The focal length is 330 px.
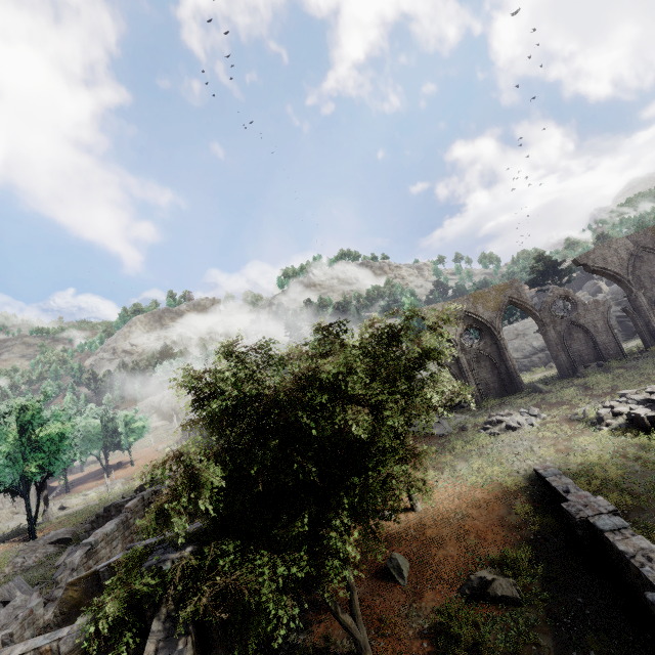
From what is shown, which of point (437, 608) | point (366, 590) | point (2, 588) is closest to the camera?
point (437, 608)

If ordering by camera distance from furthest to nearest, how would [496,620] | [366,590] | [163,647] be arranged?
[366,590] > [496,620] > [163,647]

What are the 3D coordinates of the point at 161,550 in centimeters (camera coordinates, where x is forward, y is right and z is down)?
(812, -413, 552)

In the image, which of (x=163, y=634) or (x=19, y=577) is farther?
(x=19, y=577)

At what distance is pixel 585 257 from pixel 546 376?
12.0 meters

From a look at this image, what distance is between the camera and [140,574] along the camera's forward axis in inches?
287

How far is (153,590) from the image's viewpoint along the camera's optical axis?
6.88 meters

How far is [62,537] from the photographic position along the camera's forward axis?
22406mm

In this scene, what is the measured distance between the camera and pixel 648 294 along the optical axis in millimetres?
28312

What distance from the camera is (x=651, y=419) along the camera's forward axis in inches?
637

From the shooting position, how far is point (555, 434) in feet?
62.6

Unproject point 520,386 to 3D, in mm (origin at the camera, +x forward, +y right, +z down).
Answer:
(28891, 17018, 5191)

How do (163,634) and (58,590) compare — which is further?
(58,590)

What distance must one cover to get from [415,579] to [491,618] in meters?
2.90

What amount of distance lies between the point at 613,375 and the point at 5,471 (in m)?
45.9

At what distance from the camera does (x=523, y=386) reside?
28906 millimetres

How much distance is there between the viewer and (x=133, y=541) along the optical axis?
19.7 meters

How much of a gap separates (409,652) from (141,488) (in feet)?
98.0

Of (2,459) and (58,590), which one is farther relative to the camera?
(2,459)

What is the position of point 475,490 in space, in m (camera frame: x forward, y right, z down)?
(16.25, 7.34, 8.10)

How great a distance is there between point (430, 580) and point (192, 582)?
28.7ft

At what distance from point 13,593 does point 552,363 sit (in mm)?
49243

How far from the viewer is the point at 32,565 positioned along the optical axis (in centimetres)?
2092
